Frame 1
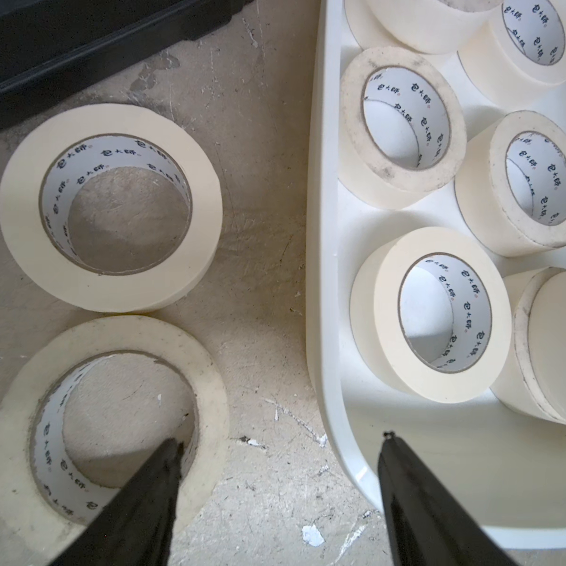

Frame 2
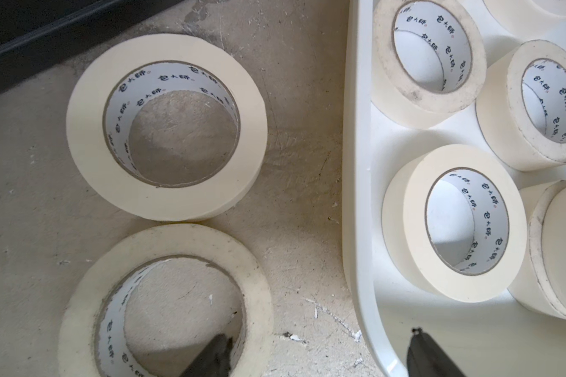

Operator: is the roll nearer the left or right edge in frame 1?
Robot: Right
